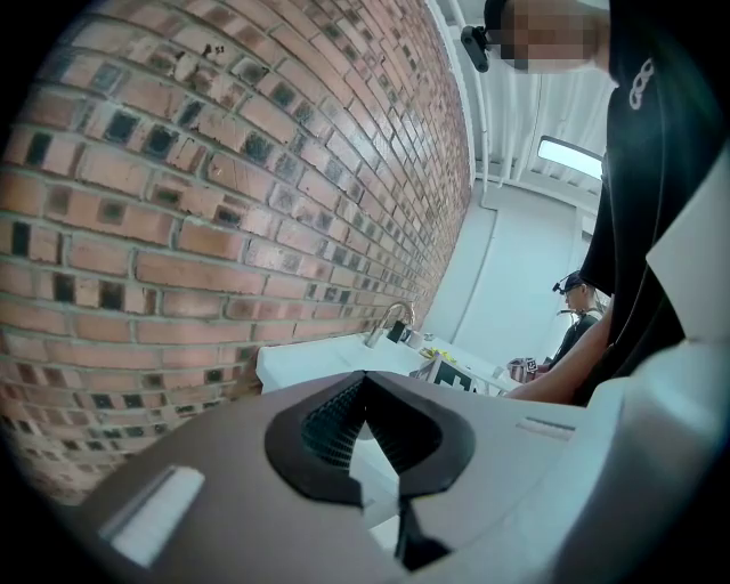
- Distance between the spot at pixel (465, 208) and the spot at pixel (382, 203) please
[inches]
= 69.5
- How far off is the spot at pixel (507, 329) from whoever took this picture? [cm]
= 151.5
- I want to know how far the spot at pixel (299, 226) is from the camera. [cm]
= 36.4
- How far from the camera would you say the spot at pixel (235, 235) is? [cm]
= 26.5
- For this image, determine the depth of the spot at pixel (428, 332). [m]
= 1.979
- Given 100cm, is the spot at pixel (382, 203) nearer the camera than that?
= yes
